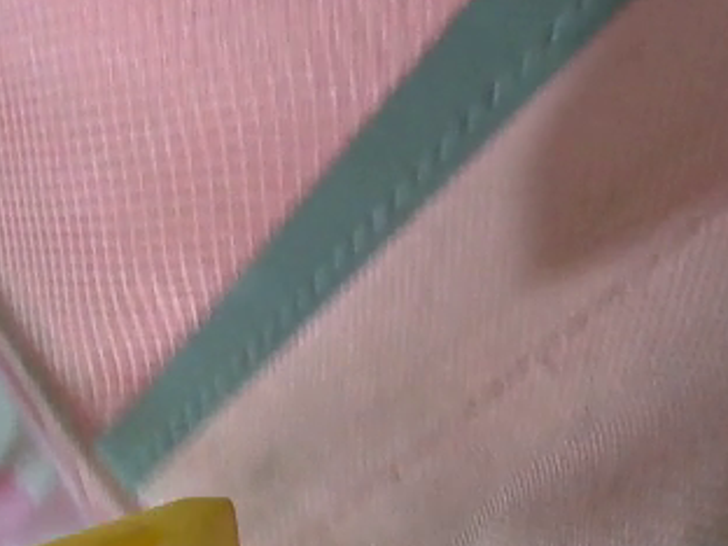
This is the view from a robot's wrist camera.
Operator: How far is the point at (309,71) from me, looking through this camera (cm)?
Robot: 10.7 cm.
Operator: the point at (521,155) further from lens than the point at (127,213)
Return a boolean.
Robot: False
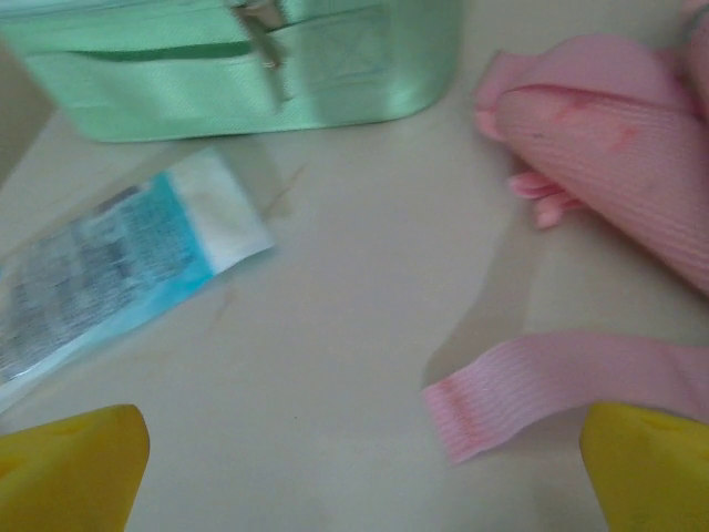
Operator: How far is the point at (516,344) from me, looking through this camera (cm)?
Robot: 13.4 cm.
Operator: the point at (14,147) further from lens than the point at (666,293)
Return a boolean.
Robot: True
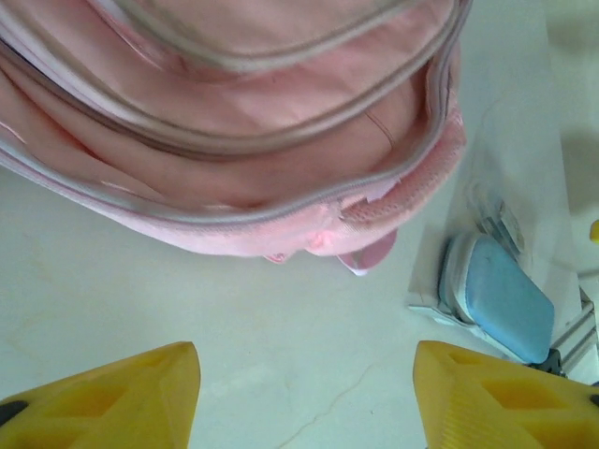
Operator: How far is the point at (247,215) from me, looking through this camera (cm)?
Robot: 13.8 cm.
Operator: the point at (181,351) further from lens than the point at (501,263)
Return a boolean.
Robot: False
